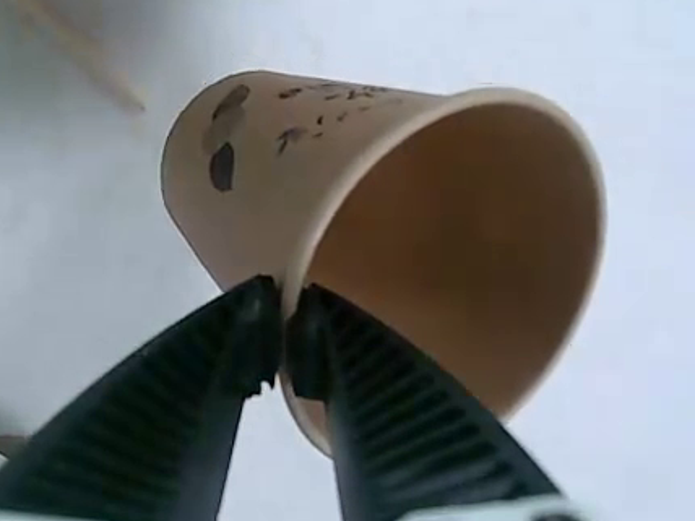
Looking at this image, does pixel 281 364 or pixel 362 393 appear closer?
pixel 362 393

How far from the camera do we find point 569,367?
1.026 ft

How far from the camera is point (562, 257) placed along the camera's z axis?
176 millimetres

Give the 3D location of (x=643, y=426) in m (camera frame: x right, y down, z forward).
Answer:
(0.128, 0.071, 0.329)

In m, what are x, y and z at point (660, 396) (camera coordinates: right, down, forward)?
(0.136, 0.059, 0.329)

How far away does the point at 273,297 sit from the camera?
0.427 feet

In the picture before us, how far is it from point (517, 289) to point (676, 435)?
196mm

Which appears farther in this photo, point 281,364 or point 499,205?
point 499,205

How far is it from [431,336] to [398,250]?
2.8 centimetres

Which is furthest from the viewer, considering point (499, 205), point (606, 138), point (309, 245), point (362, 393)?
point (606, 138)

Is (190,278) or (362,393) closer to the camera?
(362,393)

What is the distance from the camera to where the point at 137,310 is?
25.4cm

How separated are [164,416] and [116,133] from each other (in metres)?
0.167

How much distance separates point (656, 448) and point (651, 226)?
0.098 meters

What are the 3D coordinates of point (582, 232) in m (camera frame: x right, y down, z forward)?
(0.054, -0.006, 0.171)

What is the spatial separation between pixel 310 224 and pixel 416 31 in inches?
6.56

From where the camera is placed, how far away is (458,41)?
0.277 meters

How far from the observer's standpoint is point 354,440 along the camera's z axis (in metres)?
0.098

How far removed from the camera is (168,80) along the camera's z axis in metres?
0.246

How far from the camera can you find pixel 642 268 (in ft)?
1.042

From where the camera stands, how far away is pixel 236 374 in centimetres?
11.4

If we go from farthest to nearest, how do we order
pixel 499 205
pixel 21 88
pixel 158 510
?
pixel 21 88 > pixel 499 205 > pixel 158 510

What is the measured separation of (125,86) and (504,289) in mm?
143
